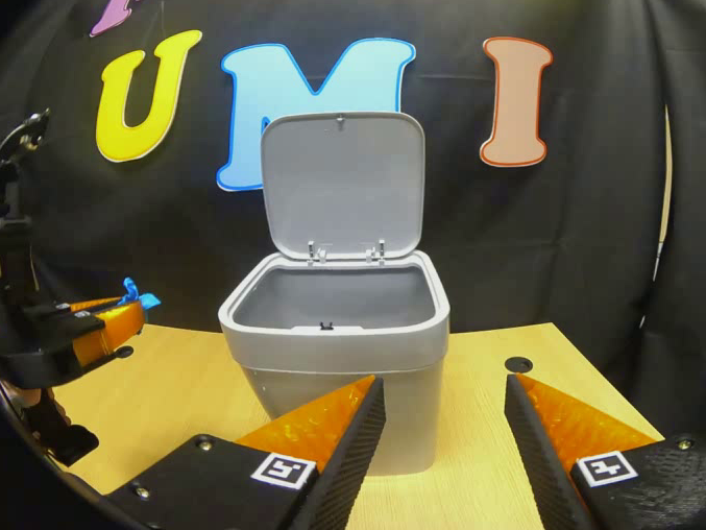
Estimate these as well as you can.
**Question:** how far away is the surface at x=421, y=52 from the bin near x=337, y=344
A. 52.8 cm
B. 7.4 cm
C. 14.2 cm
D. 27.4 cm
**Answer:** A.

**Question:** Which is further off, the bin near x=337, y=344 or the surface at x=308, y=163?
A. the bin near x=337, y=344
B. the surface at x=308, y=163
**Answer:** B.

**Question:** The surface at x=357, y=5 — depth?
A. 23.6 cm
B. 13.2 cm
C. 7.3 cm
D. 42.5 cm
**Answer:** D.

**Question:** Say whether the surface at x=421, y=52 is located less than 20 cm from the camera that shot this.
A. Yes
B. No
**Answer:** B.

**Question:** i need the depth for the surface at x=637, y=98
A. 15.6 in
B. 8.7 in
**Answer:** A.

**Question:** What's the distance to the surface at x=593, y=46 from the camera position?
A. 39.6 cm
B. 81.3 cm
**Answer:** A.

